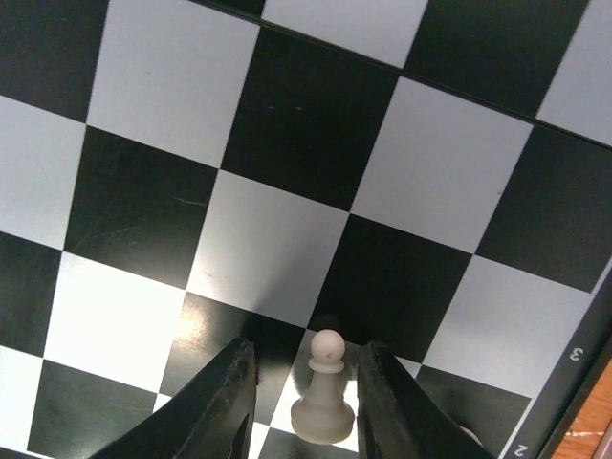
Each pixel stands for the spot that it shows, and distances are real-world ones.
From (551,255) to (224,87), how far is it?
0.085m

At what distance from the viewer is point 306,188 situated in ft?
0.282

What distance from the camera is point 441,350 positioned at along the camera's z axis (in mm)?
95

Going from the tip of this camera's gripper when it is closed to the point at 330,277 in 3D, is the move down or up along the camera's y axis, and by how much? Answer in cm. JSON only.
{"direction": "up", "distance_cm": 2.0}

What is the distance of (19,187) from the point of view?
8.8 centimetres

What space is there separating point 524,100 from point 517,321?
5.3 cm

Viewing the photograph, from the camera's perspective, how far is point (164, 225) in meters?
0.089

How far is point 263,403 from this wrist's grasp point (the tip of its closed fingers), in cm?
2.0

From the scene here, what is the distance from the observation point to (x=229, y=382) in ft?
0.223

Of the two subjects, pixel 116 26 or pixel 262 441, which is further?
pixel 262 441

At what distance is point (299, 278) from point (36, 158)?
0.222ft

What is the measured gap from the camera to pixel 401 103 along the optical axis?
81 mm

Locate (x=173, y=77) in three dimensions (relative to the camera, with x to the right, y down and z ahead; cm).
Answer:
(-2.9, -3.3, 8.1)

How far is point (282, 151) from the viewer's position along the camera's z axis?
0.276ft

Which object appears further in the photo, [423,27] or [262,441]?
[262,441]

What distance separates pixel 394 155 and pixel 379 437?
59 mm

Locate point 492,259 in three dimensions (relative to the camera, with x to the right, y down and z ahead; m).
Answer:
(0.045, 0.008, 0.089)

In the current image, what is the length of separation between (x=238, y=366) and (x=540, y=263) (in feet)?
0.243

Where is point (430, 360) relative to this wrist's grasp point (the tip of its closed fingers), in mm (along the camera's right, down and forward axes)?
(31, 1, 0)

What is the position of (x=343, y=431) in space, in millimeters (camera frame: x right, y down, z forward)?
(9, 49, 90)

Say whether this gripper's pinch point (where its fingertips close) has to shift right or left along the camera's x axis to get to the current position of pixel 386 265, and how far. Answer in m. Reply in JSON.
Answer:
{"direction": "right", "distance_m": 0.018}

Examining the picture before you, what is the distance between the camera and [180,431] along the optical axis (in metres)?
0.052

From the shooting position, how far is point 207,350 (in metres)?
0.096

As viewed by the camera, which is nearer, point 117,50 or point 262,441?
point 117,50

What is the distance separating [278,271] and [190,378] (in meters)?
0.039
